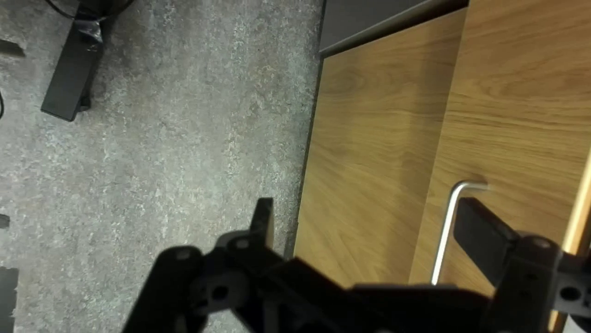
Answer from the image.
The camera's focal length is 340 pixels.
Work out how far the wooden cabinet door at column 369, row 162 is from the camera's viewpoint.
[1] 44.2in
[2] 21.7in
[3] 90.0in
2
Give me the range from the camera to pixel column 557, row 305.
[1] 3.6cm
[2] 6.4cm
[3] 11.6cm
3
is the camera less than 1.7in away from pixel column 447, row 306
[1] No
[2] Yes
1
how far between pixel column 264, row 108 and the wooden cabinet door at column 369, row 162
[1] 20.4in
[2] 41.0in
1
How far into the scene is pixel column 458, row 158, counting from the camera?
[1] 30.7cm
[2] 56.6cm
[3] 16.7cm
1
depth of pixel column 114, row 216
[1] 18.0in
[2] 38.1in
2
